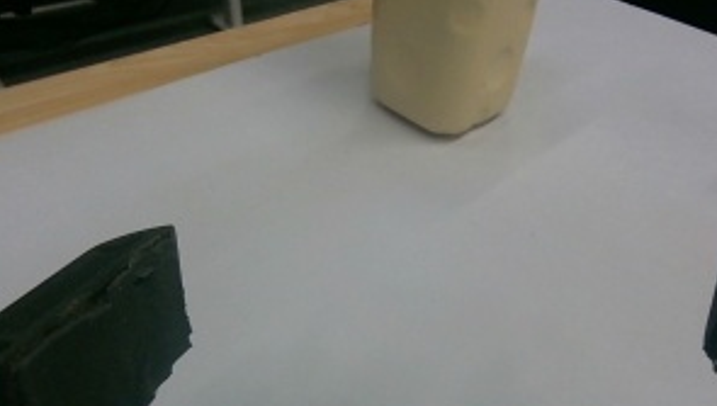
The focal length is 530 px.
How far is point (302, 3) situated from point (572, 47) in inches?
73.19

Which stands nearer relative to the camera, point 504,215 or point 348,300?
point 348,300

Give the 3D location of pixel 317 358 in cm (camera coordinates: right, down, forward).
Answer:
(-1.7, 6.6, 22.3)

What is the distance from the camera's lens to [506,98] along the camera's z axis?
1.194ft

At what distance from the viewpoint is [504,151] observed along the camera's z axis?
34.6cm

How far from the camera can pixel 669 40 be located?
1.645ft

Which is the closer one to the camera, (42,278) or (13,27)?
(42,278)

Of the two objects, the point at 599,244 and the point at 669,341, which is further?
the point at 599,244

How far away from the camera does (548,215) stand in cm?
30.0

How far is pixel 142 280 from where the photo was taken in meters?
0.08

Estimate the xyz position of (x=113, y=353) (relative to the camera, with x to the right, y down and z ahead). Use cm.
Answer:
(-3.2, 2.0, 7.1)

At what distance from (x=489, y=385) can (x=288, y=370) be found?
0.278 feet

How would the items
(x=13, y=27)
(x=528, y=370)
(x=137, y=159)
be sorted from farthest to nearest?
(x=13, y=27) > (x=137, y=159) > (x=528, y=370)

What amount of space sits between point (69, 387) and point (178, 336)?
0.02m

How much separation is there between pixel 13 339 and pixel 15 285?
0.22 metres

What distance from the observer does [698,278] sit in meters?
0.27

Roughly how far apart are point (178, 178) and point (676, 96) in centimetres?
38.6

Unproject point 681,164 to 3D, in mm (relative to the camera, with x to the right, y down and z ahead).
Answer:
(221, -27, 345)

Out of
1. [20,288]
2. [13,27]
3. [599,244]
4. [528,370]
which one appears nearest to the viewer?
[528,370]

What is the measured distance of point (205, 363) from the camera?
220 mm

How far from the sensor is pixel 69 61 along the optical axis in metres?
1.72

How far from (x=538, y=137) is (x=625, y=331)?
0.534 ft

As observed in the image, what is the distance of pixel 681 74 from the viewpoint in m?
0.45
